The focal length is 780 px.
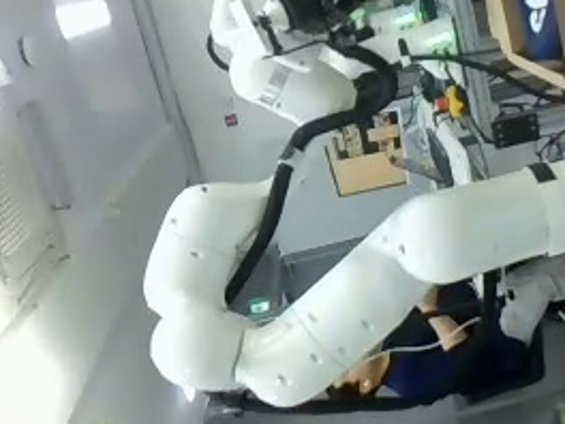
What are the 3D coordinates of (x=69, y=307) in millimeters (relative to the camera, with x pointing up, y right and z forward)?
(-444, -1001, 3497)

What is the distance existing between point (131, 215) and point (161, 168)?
3.113 ft

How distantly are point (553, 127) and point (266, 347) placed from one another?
1773 millimetres

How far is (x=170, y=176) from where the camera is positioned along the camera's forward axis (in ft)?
18.480

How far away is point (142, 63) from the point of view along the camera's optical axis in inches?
221.71

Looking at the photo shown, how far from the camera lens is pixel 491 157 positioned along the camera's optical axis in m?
2.450

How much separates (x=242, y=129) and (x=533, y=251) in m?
5.531

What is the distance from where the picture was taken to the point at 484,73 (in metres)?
2.297

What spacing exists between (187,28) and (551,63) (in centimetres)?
565.2

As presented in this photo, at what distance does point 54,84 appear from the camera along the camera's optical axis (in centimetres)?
393.1

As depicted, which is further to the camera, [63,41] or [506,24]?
[63,41]

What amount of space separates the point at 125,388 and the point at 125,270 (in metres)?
0.740

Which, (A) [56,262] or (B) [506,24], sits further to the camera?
(A) [56,262]

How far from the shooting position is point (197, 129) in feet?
20.775

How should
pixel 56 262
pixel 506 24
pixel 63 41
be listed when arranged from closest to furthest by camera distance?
1. pixel 506 24
2. pixel 56 262
3. pixel 63 41

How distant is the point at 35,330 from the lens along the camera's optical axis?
3109 mm

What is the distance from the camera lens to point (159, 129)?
570.0 cm

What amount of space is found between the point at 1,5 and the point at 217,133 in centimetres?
299.2

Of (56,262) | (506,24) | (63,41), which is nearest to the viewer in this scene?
(506,24)

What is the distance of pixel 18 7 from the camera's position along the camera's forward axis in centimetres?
367.7

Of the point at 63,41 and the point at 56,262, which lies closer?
the point at 56,262

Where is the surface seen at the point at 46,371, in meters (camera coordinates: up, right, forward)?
(-0.670, -1.002, 3.098)

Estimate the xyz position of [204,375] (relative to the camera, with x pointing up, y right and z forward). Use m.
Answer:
(-0.209, -0.100, 0.962)
